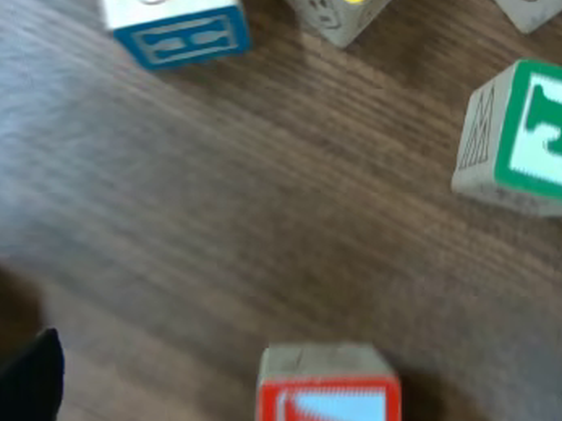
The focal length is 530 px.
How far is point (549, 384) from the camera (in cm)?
14.3
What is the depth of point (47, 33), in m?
0.145
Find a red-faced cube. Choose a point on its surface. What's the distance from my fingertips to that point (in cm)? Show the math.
Where the fingertips would meet: pixel (314, 364), depth ≈ 9.5 cm
Red-faced cube: pixel (329, 384), depth ≈ 11.0 cm
Ahead = object depth - fingertip depth = 11.0 - 9.5 = 1.5 cm
Right of the fingertips ≈ 0.3 cm
Down from the fingertips ≈ 1.0 cm
Distance = √(ahead² + right² + down²) = √(1.5² + 0.3² + 1.0²) = 1.8 cm
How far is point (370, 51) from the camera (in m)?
0.150
